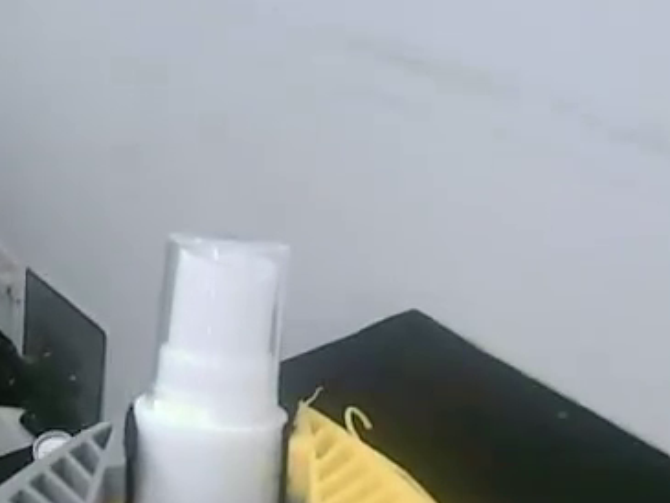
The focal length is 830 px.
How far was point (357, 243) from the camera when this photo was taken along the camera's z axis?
0.960 meters

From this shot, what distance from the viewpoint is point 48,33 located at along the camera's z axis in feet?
4.532

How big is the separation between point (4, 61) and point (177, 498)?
61.61 inches

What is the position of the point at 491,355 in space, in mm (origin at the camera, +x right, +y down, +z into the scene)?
(154, 103, 854)

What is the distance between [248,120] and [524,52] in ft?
1.285

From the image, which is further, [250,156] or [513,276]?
[250,156]

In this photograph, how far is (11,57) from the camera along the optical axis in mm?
1497

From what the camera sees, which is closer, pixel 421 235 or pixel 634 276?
pixel 634 276

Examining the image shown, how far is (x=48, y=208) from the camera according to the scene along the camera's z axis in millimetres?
1503

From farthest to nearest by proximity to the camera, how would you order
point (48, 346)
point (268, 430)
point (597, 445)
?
point (48, 346), point (597, 445), point (268, 430)

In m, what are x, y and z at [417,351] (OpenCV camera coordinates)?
(0.080, 0.098, 0.827)

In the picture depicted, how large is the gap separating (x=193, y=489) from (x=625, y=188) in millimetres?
672

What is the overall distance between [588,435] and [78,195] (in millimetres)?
977

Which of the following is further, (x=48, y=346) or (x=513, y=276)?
(x=48, y=346)

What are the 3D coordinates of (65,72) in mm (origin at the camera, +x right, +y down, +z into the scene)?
(-451, -301, 1372)

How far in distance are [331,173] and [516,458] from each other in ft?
1.325

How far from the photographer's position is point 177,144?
46.37 inches

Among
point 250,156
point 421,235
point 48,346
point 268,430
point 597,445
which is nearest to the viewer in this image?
point 268,430

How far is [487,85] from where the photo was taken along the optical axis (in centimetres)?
80.8

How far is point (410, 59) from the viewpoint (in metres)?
0.863

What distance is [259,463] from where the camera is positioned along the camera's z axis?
0.128 metres

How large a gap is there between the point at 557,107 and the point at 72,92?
87.8cm

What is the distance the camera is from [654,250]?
73.0 centimetres
